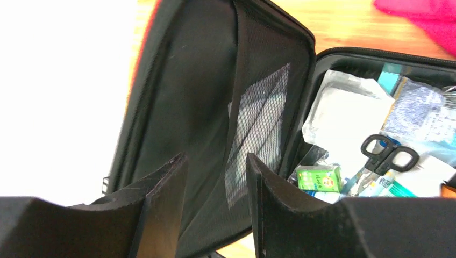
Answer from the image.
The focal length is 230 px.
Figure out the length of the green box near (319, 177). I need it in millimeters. It's about 59 mm long.
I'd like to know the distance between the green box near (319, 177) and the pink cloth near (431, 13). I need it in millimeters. They're about 238 mm apart.
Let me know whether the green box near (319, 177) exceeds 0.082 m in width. no
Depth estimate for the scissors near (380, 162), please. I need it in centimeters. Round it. I'd say 29 cm.
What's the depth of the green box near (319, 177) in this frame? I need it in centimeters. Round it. Approximately 33 cm.
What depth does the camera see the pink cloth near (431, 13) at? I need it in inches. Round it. Looks like 11 in.
